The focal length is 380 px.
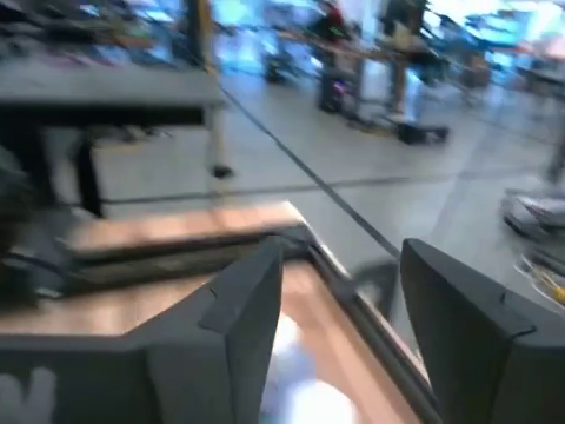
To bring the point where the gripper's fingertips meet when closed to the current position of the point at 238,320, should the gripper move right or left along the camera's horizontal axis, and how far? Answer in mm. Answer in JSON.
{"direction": "left", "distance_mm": 27}

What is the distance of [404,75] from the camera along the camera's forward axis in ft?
14.060

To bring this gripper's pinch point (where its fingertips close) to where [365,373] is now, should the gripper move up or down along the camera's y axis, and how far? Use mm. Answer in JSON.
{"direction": "down", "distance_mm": 140}

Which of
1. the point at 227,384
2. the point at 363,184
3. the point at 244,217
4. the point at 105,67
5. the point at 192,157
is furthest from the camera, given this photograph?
the point at 192,157

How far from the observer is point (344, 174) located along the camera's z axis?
3.198m

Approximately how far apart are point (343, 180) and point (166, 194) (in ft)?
4.446

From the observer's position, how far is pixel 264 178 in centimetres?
305.6

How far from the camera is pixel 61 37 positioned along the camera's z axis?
2921mm

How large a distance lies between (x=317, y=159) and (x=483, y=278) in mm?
3496

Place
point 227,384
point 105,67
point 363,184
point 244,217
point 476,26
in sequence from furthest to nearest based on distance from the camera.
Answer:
point 476,26, point 363,184, point 105,67, point 244,217, point 227,384

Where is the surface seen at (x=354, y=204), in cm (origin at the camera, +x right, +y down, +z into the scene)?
(52.1, -5.5, 271.1)

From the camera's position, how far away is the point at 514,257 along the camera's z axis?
2155 millimetres

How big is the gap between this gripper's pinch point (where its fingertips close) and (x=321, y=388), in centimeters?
7.9

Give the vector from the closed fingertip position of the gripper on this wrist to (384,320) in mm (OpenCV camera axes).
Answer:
(96, 104, 315)

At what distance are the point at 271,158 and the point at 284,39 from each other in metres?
2.780

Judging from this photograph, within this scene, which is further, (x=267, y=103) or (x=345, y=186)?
(x=267, y=103)

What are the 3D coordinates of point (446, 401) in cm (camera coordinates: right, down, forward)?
(3.5, 4.0, 7.7)

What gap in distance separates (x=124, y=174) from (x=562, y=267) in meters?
2.958

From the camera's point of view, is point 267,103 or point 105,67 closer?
point 105,67

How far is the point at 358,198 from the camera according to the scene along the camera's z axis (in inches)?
110.15

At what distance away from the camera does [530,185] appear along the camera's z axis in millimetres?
2863

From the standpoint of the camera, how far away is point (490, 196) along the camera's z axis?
9.710 feet

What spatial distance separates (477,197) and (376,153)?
1.146 metres

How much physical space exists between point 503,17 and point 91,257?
5599 mm

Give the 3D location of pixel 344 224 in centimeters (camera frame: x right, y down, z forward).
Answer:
(39.8, 7.9, 243.0)

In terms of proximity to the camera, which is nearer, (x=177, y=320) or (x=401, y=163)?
(x=177, y=320)

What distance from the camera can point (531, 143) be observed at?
170.09 inches
